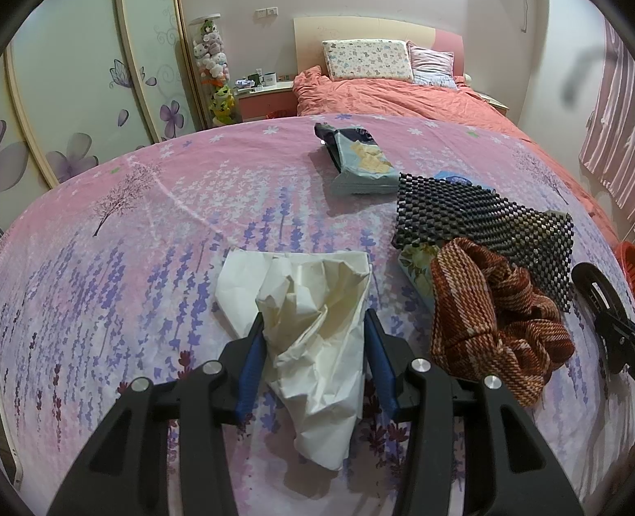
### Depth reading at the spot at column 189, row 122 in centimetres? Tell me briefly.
Close to 156.8 centimetres.

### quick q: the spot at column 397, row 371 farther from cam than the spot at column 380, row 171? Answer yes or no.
no

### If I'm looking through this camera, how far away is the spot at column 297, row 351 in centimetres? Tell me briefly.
Somewhere near 9.0 centimetres.

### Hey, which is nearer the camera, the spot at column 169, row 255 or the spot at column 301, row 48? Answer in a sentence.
The spot at column 169, row 255 is nearer.

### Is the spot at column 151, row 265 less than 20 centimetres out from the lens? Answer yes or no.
yes

